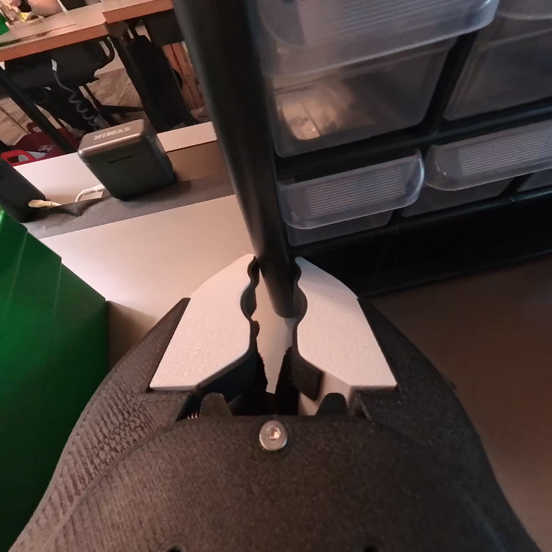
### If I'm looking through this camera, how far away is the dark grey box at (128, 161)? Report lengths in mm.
249 millimeters

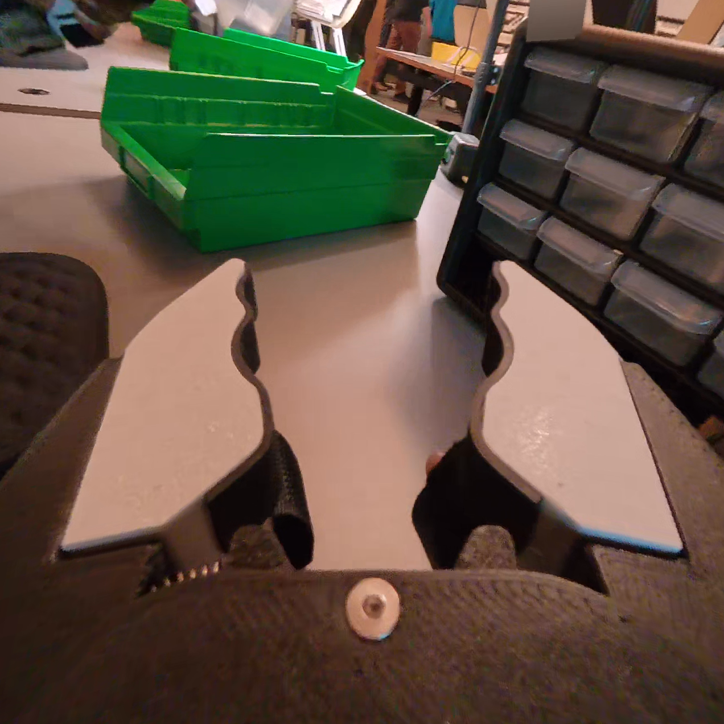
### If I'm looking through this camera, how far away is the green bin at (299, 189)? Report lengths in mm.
382 millimeters

